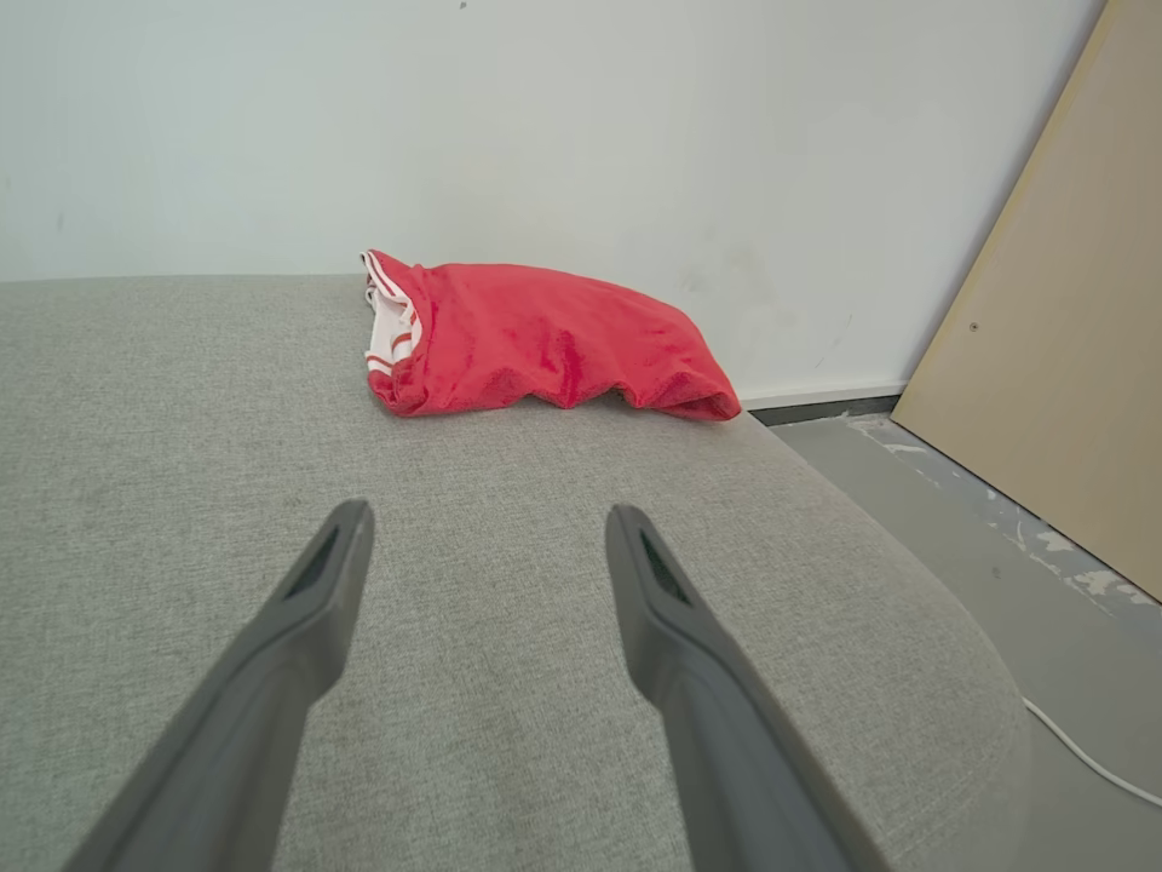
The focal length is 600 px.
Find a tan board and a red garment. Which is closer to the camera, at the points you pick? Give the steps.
Tan board: pixel (1092, 383), depth ~ 83.4 cm
Red garment: pixel (494, 331), depth ~ 34.2 cm
Comparison: 34.2 < 83.4
Closer: red garment
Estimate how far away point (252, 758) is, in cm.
6.4
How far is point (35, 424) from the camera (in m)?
0.251
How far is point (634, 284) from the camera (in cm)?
78.1
